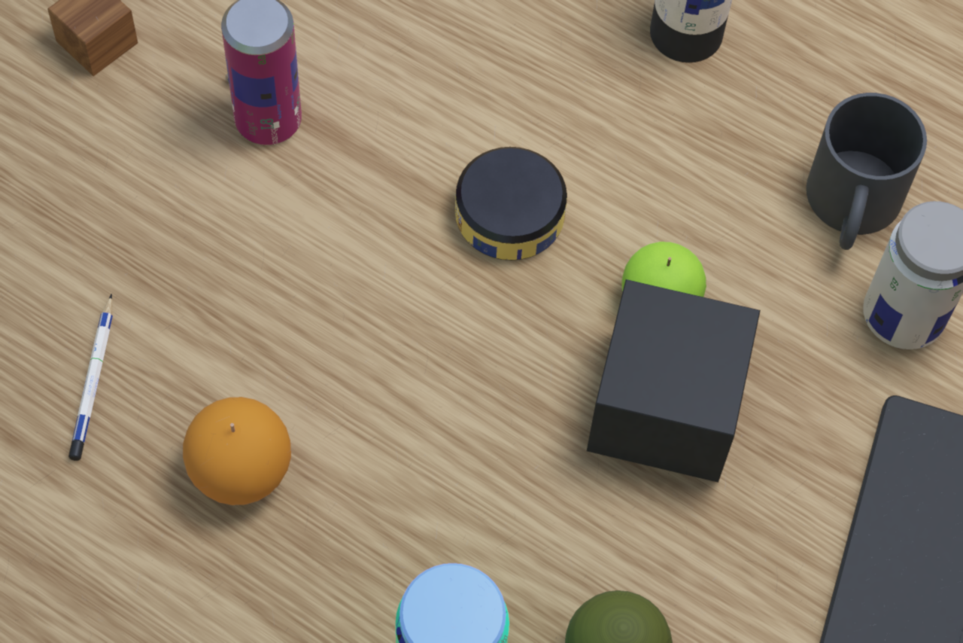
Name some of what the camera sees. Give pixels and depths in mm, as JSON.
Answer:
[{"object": "block", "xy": [93, 31], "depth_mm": 1614}, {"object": "pencil", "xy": [91, 382], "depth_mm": 1520}]

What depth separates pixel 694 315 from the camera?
147.4 centimetres

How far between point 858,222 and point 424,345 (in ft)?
1.097

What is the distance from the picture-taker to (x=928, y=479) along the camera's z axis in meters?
1.502

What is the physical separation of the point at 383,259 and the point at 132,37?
0.280 meters

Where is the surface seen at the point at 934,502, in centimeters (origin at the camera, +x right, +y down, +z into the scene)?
(32.6, 13.0, 149.4)

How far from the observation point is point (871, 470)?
1.503 metres

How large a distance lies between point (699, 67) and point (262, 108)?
0.359 metres

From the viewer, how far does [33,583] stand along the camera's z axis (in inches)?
57.41

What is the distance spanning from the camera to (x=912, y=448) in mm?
1513

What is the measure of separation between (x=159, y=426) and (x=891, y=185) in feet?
1.870

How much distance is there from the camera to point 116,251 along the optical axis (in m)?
1.579

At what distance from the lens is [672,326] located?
4.821 ft

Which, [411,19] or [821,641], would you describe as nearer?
[821,641]

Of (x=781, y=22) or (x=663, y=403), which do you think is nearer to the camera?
(x=663, y=403)

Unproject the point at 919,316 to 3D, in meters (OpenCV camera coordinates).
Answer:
(0.319, -0.004, 1.508)

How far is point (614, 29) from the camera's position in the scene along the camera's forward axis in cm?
168.6
